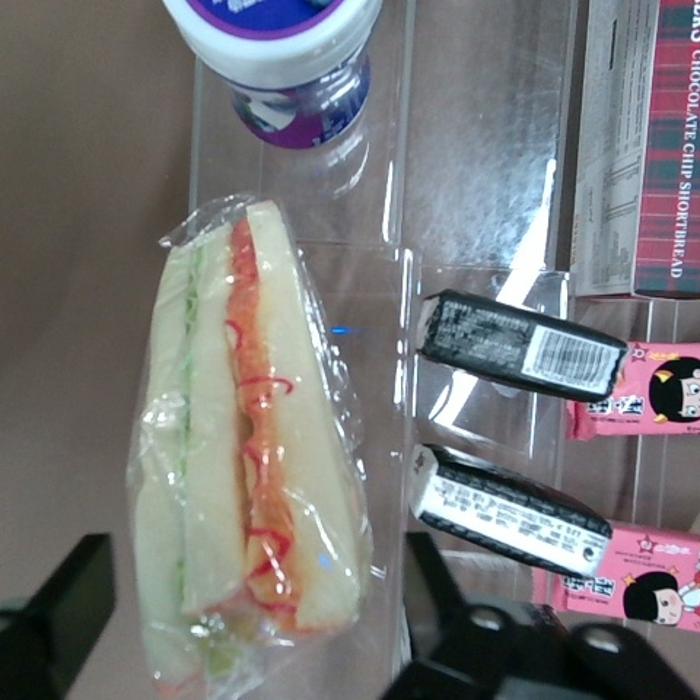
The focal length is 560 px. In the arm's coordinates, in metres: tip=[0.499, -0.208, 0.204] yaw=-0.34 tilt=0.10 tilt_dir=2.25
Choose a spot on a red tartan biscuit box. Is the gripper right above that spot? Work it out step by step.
Red tartan biscuit box: pixel (668, 79)
Spot straight below the gripper: (262, 543)
Offset right in the picture ≈ 0.159 m
Offset up in the picture ≈ 0.155 m
Picture right, in the arm's axes = (cos(yaw), sin(yaw)) = (cos(-0.34), sin(-0.34)) = (0.943, -0.333)
Picture up, in the arm's axes = (-sin(yaw), cos(yaw)) = (0.333, 0.943)
Move = offset right · picture right + offset up · picture up = 0.159 · (0.943, -0.333) + 0.155 · (0.333, 0.943) = (0.202, 0.093) m
New position = tip + move = (0.499, -0.208) + (0.202, 0.093) = (0.701, -0.115) m
Length of the move = √(0.202² + 0.093²) = 0.222 m
Lined up (within 0.02 m)? 0.222 ≥ 0.02, so no
